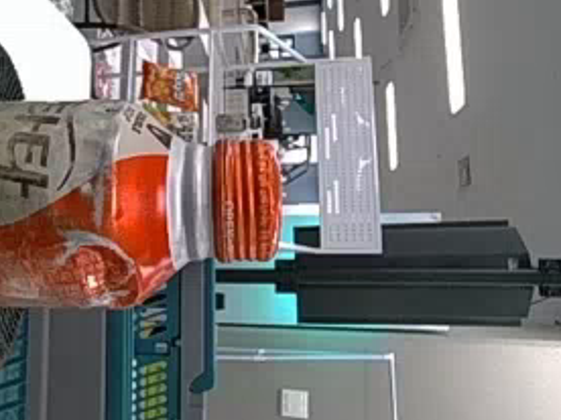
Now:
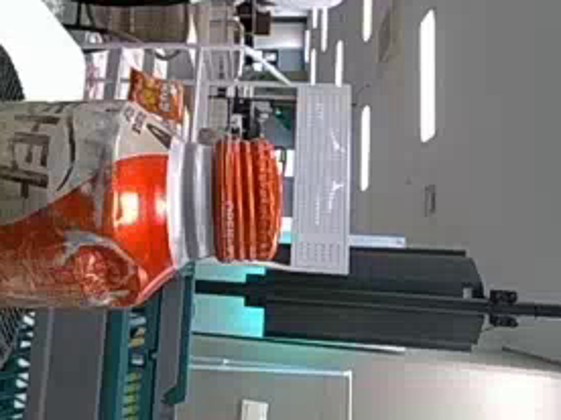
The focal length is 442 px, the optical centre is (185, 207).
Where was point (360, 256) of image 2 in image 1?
[395, 234]
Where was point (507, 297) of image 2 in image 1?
[557, 265]
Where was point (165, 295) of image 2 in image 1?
[185, 284]
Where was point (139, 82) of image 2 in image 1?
[151, 73]
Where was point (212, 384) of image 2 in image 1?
[247, 375]
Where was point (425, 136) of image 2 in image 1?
[455, 108]
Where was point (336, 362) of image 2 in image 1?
[376, 345]
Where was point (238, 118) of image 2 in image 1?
[258, 107]
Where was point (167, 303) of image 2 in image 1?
[187, 291]
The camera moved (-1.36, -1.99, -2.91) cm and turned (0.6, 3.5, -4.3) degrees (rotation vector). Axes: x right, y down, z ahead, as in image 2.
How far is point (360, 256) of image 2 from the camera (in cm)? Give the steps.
In image 1: (395, 234)
Lens distortion: small
Corrected for the turn = (395, 234) rotated by (-0.6, -3.5, 4.3) degrees = (360, 252)
Shift in y = 252 − 256 = -4 px, too small to triangulate
Estimated depth ≈ 157.2 cm
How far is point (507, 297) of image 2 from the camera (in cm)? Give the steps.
In image 1: (557, 265)
Lens distortion: too large to triangulate
Estimated depth ≈ 136.0 cm
